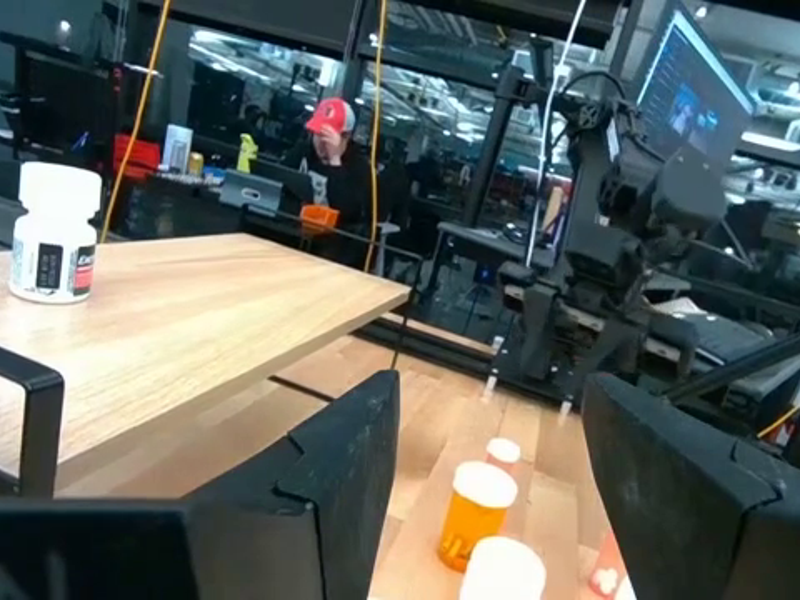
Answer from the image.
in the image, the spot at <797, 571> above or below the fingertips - Below
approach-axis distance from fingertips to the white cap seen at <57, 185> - 171 millimetres
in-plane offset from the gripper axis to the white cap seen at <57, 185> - Left: 202 millimetres, then up: 21 millimetres
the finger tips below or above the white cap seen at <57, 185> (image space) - Below
